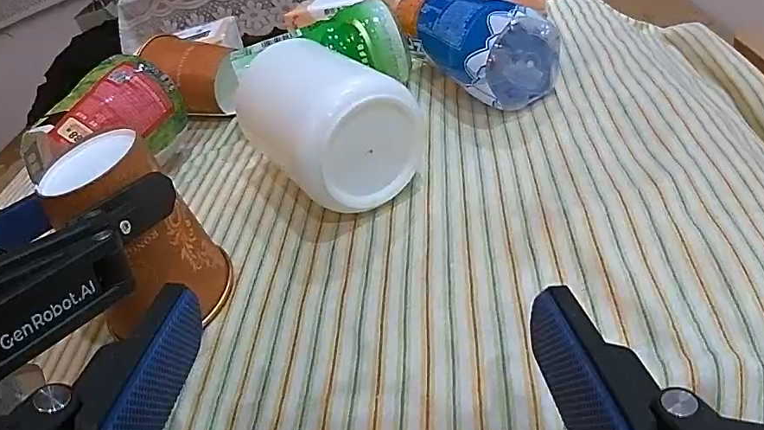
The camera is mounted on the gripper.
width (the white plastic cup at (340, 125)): 66 millimeters.
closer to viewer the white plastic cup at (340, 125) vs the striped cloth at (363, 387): The striped cloth.
